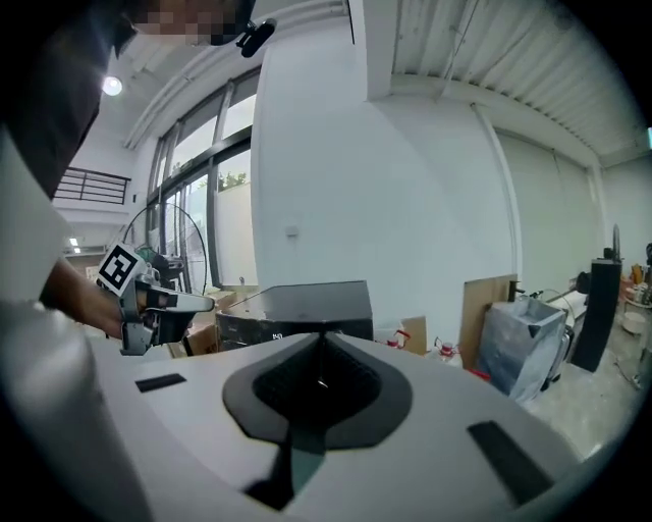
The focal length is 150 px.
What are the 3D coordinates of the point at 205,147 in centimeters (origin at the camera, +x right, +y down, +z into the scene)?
(-195.8, -182.5, 178.2)

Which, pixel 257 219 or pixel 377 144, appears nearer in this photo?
pixel 377 144

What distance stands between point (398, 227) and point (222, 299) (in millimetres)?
1716

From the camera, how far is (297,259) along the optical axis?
4.090ft

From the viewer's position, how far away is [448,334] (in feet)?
3.358

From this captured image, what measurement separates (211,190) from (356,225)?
2.051 metres

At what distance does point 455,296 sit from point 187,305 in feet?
4.944

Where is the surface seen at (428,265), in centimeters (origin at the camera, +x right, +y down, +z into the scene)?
(77.0, 4.2, 104.2)

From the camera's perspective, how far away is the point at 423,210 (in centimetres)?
102.4

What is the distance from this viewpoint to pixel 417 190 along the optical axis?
102.1cm

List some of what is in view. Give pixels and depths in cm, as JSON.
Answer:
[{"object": "machine", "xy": [296, 305], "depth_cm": 57.8}]

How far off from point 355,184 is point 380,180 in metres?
0.198

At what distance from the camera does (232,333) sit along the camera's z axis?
1.650 ft

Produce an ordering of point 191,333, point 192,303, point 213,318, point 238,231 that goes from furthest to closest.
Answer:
point 238,231
point 213,318
point 191,333
point 192,303

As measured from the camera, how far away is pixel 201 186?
6.072 feet

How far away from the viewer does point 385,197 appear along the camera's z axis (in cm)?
107.5

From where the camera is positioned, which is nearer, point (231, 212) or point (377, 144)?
point (377, 144)

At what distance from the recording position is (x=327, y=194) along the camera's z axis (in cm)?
116.1
